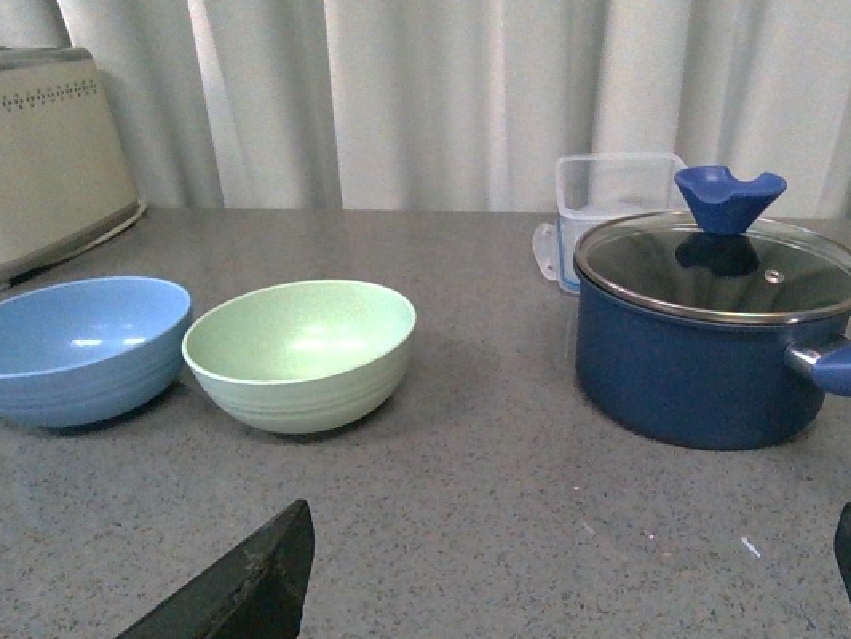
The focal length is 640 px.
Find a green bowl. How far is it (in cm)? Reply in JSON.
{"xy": [300, 353], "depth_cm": 42.3}
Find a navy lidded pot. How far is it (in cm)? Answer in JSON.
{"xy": [717, 344], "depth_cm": 31.8}
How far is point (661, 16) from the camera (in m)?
0.64
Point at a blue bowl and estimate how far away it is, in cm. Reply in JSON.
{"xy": [79, 347], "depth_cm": 42.6}
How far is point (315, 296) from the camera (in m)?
0.43
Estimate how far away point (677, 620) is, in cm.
26.1
